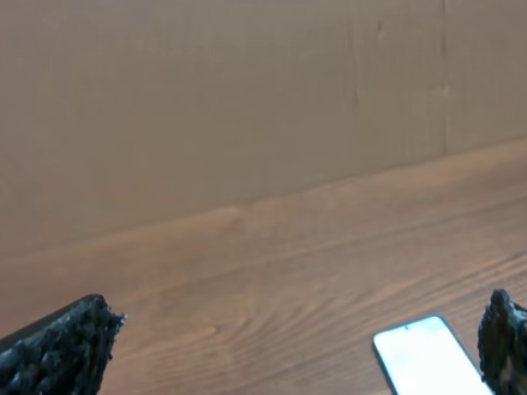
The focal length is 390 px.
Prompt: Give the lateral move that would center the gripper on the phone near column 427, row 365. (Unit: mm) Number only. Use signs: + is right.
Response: 113

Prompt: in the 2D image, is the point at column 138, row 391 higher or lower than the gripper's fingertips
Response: lower

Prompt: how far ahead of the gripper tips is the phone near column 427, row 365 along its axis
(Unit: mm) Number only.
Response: 170

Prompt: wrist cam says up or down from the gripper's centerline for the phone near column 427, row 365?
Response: down

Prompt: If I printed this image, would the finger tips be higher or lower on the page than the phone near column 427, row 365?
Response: higher

